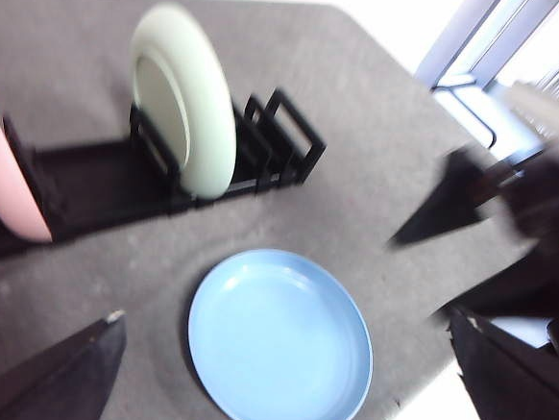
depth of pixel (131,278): 44.4cm
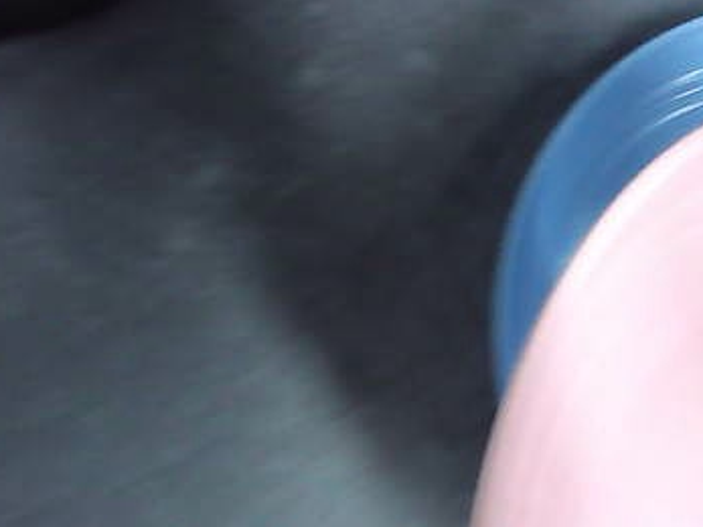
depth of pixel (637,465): 13.1cm
